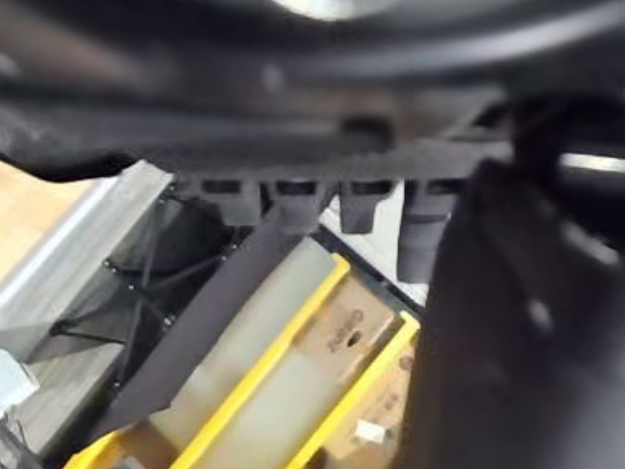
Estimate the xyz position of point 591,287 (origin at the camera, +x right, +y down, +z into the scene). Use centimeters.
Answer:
(2.5, 0.5, 4.1)

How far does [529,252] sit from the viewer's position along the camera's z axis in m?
0.046

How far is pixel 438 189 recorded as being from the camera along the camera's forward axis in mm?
96

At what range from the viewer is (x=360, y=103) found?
4.8cm

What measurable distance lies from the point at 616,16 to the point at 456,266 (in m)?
0.028

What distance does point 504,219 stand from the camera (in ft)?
0.159

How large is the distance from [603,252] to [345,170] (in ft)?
0.153

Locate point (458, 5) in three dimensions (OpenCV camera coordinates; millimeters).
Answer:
(13, -20, 42)

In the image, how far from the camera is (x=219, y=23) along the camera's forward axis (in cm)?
4.5

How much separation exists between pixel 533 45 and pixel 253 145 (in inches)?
1.27

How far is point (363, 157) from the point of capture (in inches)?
2.88

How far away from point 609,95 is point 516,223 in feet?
0.050

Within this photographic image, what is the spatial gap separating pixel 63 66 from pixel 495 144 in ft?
0.161

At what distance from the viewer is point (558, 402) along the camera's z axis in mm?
43

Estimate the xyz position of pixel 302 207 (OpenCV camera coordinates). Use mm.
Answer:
(-3, -7, 120)

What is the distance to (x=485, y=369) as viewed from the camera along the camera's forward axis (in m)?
0.049

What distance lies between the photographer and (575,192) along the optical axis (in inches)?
1.80
